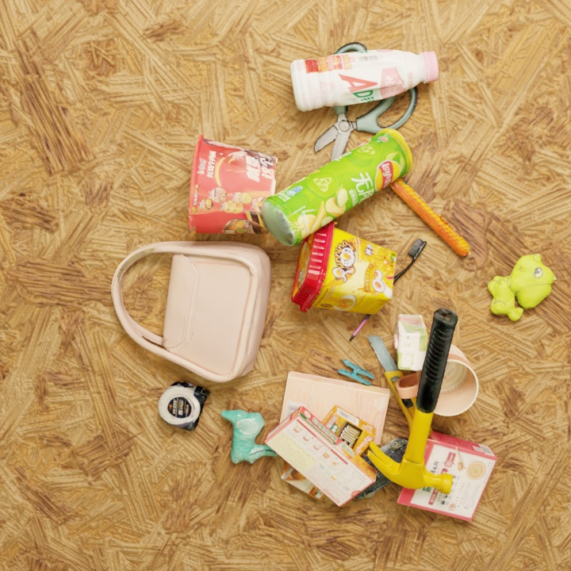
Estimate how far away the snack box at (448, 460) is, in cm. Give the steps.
Edge pixels: (463, 439), (432, 512)
Actual size ≈ 12.1 cm
Size in the image = √((463 − 432)² + (512 − 439)²) = 79 px
Focal length ≈ 730 px
Distance = focal length × actual size ÷ size in the image = 730 × 12.1 ÷ 79 = 111.8 cm
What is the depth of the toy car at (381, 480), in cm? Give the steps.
Edge pixels: (399, 437), (369, 497)
Actual size ≈ 10.2 cm
Size in the image = √((399 − 369)² + (497 − 437)²) = 67 px
Distance = focal length × actual size ÷ size in the image = 730 × 10.2 ÷ 67 = 111.1 cm
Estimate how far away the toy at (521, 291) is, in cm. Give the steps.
Edge pixels: (491, 312), (549, 268)
Actual size ≈ 10.7 cm
Size in the image = √((549 − 491)² + (312 − 268)²) = 73 px
Distance = focal length × actual size ÷ size in the image = 730 × 10.7 ÷ 73 = 107.0 cm
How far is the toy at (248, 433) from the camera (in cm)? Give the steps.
Edge pixels: (240, 409), (252, 463)
Actual size ≈ 8.5 cm
Size in the image = √((252 − 240)² + (463 − 409)²) = 55 px
Distance = focal length × actual size ÷ size in the image = 730 × 8.5 ÷ 55 = 112.8 cm
